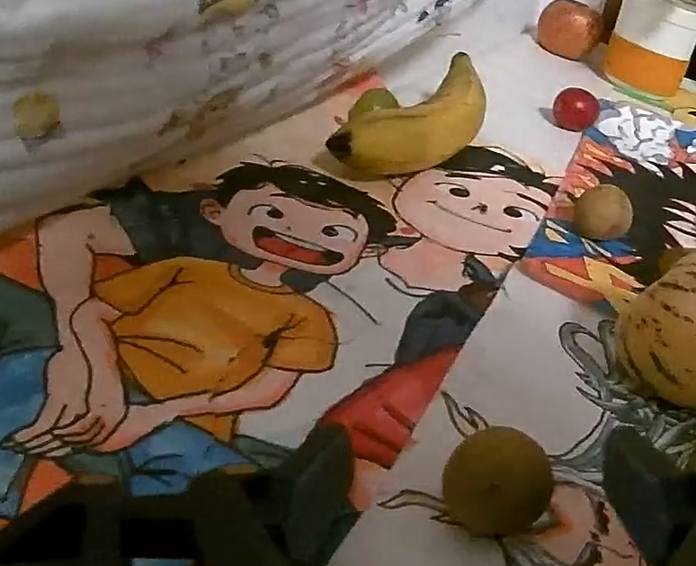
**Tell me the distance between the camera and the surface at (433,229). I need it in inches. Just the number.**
11.3

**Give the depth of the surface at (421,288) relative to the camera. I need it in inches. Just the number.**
9.7

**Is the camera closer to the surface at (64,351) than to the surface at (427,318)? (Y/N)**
Y

